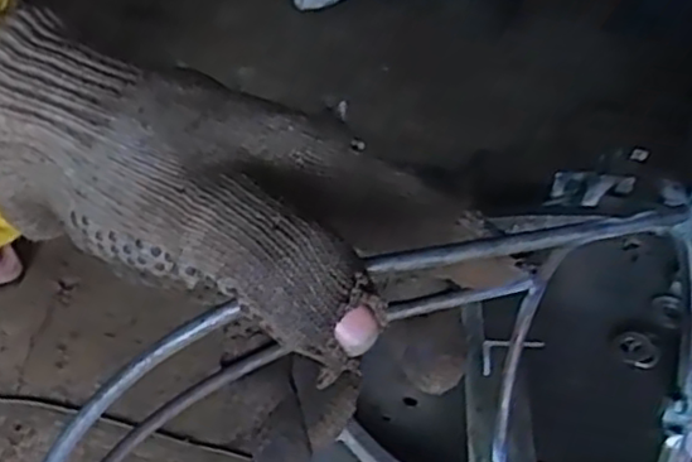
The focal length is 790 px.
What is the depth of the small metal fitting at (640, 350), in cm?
49.2
